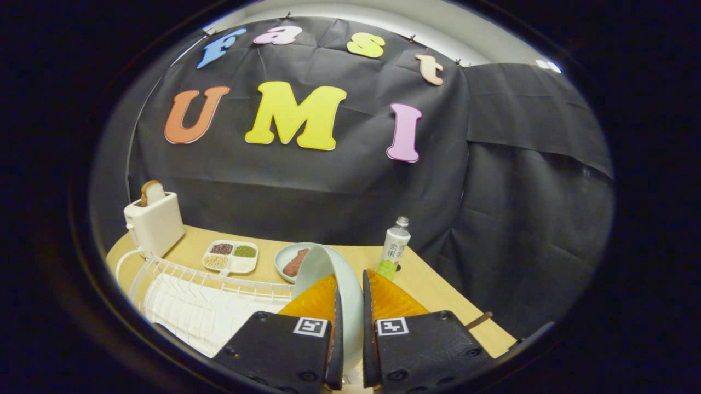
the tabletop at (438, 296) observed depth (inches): 15.4
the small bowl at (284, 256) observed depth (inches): 18.5
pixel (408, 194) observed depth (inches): 30.2
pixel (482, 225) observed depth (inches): 28.0
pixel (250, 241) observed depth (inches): 20.6
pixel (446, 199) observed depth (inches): 32.6
